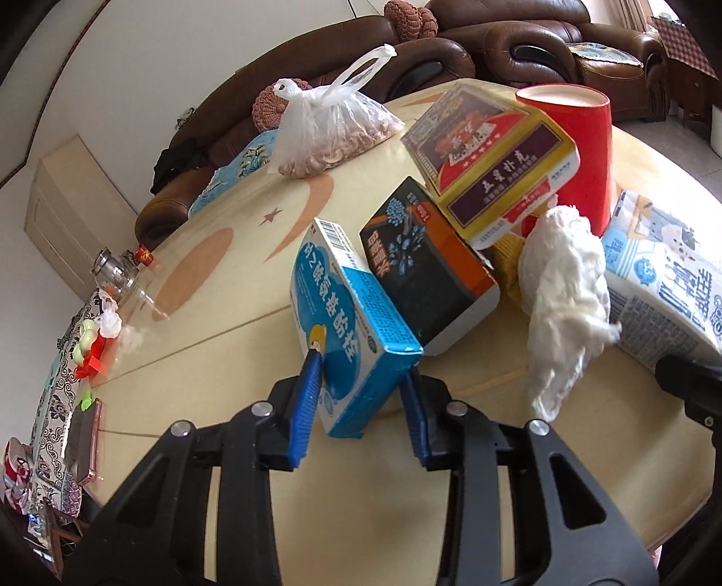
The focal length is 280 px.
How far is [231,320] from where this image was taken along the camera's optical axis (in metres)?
0.238

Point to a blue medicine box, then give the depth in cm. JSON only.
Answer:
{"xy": [347, 325], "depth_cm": 11.0}

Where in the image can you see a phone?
[81, 441]

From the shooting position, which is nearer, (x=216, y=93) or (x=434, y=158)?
(x=434, y=158)

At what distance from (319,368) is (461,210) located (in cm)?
8.4

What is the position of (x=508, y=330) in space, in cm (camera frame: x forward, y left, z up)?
(12.3, -7.3, -2.0)

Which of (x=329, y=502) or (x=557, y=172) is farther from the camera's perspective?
(x=329, y=502)

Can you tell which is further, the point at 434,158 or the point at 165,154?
the point at 165,154

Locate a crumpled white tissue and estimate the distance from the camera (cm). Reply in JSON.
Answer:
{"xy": [564, 293], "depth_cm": 6.4}

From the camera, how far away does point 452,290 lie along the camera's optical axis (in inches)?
4.00

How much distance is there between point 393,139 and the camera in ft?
1.169

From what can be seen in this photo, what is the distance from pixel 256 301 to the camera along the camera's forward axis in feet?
0.775

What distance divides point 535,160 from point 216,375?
24.5cm

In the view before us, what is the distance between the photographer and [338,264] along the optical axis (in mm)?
126

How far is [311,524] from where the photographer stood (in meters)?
0.098

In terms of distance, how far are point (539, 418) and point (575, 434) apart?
0.042m

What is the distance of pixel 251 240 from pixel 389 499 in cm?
32.4

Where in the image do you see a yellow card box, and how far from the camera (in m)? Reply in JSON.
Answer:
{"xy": [501, 166], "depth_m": 0.082}

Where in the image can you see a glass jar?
[112,275]

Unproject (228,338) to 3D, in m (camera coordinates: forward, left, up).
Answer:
(0.222, 0.116, -0.043)

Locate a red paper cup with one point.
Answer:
[581, 148]

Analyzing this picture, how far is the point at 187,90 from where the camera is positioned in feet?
4.230

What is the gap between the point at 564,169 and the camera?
66mm
